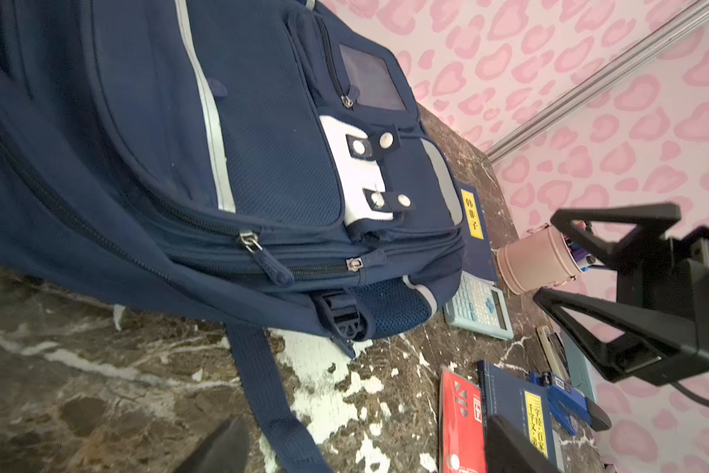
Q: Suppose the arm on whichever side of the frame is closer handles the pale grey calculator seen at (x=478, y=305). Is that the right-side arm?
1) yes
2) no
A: 1) yes
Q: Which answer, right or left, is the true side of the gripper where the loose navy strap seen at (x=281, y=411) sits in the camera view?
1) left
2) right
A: 1) left
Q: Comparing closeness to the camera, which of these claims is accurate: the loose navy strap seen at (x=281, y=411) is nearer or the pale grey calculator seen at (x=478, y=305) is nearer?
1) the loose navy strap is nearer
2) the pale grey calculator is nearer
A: 1) the loose navy strap is nearer
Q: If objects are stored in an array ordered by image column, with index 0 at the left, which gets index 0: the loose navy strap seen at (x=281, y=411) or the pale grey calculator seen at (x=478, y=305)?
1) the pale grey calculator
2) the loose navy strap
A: 2) the loose navy strap
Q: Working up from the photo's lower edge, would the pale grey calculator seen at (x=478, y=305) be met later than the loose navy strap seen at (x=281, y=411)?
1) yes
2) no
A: 1) yes
